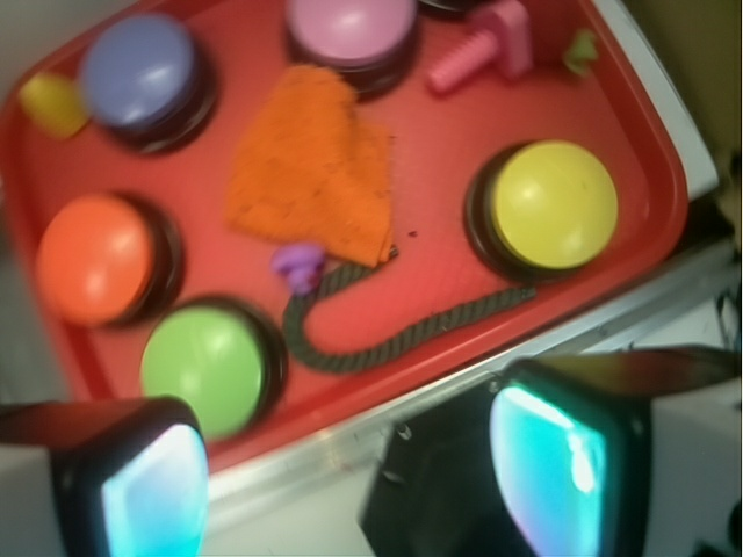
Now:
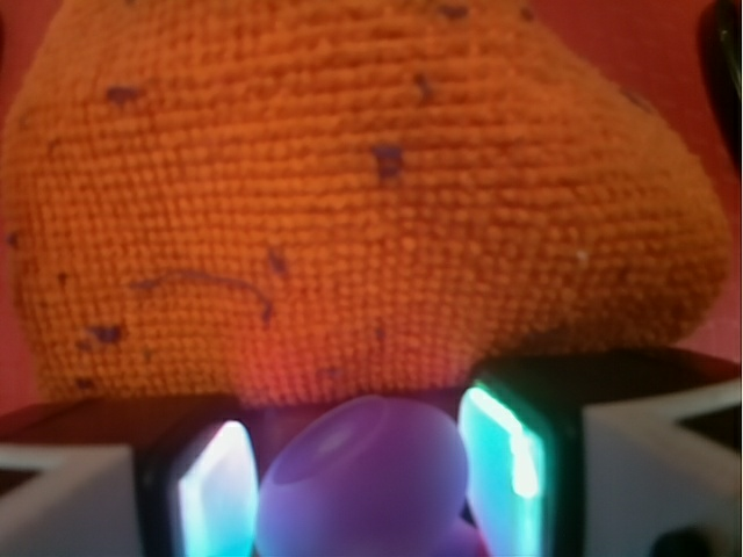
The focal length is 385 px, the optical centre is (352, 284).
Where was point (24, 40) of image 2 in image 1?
[232, 98]
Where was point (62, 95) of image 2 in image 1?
[256, 152]
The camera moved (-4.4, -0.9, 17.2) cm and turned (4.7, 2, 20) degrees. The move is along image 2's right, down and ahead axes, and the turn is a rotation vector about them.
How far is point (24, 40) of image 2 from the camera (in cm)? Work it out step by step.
Same point in image 1: (232, 98)
Lens distortion: too large to triangulate
Depth by eye ≈ 7.9 cm
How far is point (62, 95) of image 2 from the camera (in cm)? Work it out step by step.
Same point in image 1: (256, 152)
Lens distortion: too large to triangulate
Depth by eye ≈ 4.5 cm
